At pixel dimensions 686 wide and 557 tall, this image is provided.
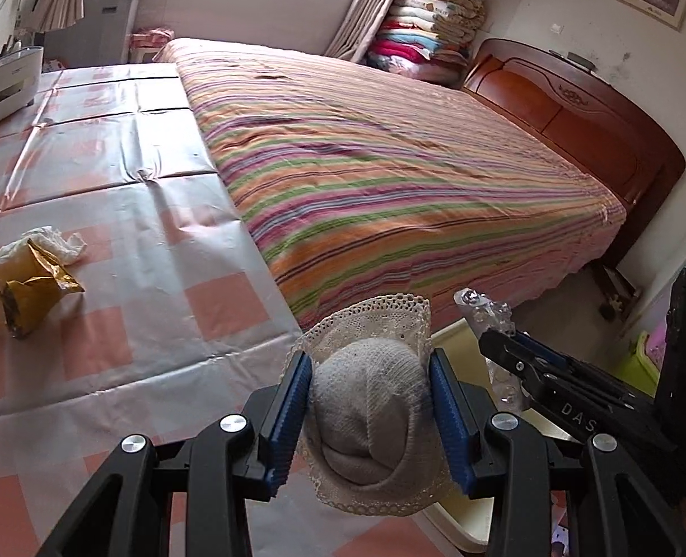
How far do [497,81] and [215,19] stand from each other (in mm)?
2111

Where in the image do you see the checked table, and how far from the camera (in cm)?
(144, 225), 29.9 cm

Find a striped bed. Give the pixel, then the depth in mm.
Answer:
(396, 169), 536 mm

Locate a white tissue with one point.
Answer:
(53, 244)

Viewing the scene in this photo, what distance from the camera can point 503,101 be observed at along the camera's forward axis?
1937mm

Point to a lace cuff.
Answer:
(369, 416)

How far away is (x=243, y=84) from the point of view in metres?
0.704

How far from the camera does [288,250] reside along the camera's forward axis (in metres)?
0.356

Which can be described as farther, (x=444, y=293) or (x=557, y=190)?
(x=557, y=190)

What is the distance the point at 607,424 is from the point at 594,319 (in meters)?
1.656

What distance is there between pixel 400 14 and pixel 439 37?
452mm

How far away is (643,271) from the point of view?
1.506 metres

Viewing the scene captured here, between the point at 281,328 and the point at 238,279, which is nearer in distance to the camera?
the point at 281,328

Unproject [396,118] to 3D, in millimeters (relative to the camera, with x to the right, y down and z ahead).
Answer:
(140, -430, 849)

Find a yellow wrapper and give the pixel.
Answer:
(33, 288)

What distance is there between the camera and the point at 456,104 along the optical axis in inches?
60.32

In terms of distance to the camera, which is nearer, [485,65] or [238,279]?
[238,279]

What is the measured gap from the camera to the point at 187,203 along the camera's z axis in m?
0.343

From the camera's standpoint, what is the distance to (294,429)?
88mm

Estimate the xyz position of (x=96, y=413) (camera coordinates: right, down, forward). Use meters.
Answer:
(-0.161, 0.087, 0.167)

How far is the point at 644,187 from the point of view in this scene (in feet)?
4.366

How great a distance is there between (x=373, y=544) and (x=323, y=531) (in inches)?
1.26
